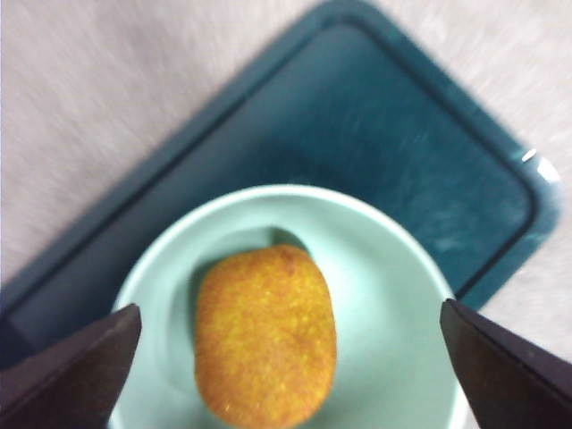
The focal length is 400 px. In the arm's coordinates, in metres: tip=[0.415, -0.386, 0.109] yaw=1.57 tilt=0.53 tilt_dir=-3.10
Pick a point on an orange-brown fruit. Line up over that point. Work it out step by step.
Orange-brown fruit: at (265, 335)
Where the gripper would land: (297, 307)
Offset right in the picture: about -0.011 m
Offset up in the picture: about -0.010 m
Picture right, in the arm's axes = (cos(yaw), sin(yaw)) = (cos(1.57), sin(1.57)) = (0.001, 1.000)
Picture up, in the arm's axes = (-sin(yaw), cos(yaw)) = (-1.000, 0.001)
Move = offset right * picture right + offset up * picture up = -0.011 * (0.001, 1.000) + (-0.010) * (-1.000, 0.001) = (0.010, -0.011) m
Goal = tip + move = (0.415, -0.386) + (0.010, -0.011) = (0.425, -0.397) m
Distance to move = sqrt(0.010^2 + (-0.011)^2) = 0.015 m
Lined up already (within 0.02 m)? 0.015 < 0.02, so yes
